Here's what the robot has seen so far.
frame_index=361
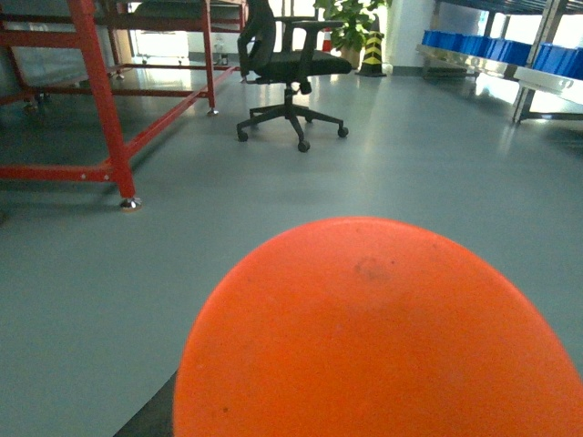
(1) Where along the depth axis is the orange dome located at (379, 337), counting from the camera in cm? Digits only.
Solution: 7.7
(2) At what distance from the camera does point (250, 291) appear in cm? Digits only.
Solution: 8.6
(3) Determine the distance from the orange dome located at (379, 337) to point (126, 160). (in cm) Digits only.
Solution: 138.9
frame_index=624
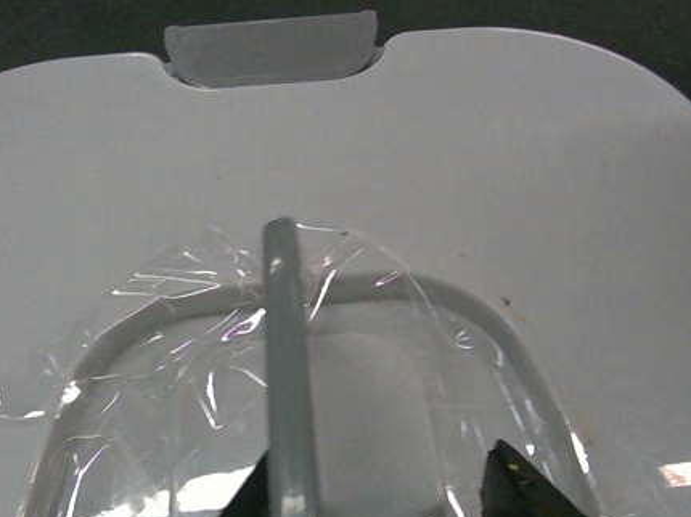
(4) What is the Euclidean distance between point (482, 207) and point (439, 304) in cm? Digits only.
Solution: 3.1
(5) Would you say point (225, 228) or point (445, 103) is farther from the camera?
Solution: point (445, 103)
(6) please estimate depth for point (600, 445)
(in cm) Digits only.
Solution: 11.5
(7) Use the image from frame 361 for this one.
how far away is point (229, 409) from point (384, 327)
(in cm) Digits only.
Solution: 3.5
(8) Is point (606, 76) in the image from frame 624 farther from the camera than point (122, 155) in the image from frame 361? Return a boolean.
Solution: False
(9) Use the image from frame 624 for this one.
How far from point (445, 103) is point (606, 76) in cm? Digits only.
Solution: 4.8
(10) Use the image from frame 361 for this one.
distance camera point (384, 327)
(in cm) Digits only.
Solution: 7.8
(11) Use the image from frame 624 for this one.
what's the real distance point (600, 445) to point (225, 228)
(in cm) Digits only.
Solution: 9.1
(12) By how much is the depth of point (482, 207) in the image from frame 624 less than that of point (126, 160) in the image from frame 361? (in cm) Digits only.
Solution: 114.0
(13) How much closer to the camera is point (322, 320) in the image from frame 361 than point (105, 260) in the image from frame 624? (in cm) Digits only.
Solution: 6.6
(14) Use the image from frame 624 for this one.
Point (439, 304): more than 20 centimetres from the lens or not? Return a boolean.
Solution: False
